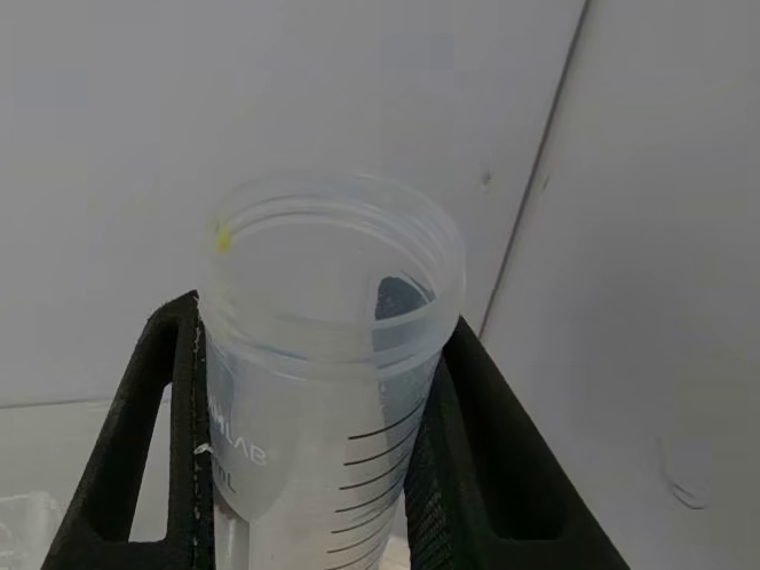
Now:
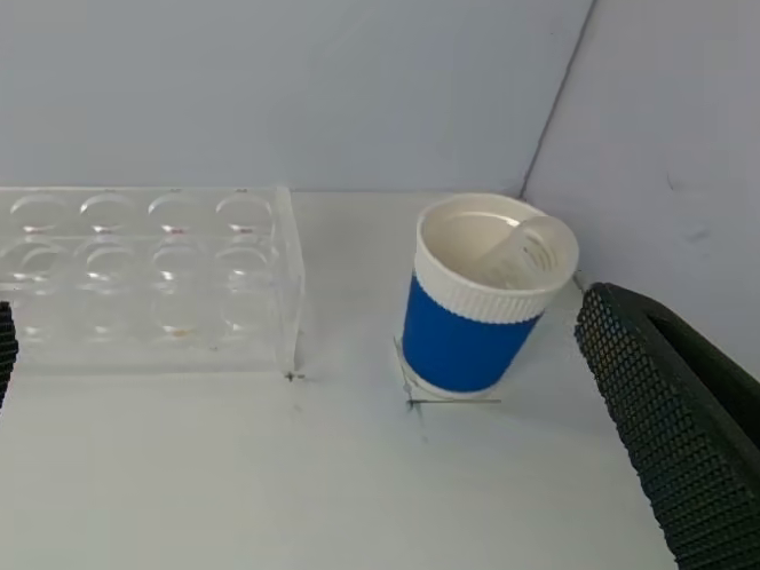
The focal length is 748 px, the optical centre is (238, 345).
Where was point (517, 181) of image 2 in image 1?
hidden
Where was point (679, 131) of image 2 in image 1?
[679, 409]
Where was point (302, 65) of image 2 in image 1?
[103, 259]
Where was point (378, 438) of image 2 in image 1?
out of view
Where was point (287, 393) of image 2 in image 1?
out of view
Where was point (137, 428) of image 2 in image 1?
out of view
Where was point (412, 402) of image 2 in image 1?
out of view
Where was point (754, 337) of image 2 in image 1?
out of view
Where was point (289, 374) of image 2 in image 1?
out of view
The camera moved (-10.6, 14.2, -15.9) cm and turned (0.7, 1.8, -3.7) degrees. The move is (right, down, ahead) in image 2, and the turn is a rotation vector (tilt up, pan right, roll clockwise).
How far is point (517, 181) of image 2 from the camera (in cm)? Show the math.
Same point in image 1: hidden, so can't triangulate
Depth: about 54.9 cm
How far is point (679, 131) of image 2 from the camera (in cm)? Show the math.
Same point in image 1: (679, 409)
Lens distortion: small
Corrected for the turn = (679, 409) rotated by (-0.7, -1.8, 3.7) degrees = (643, 444)
Parallax in y = 444 - 131 = 313 px
Pixels from centre = 444 - 345 = 99 px
Depth = (focal length * move down - pixels from centre * move ahead) / parallax = (748 * 14.2 - 99 * (-15.9)) / 313 = (10621.6 - (-1574.1)) / 313 = 12195.7 / 313 = 39.0 cm
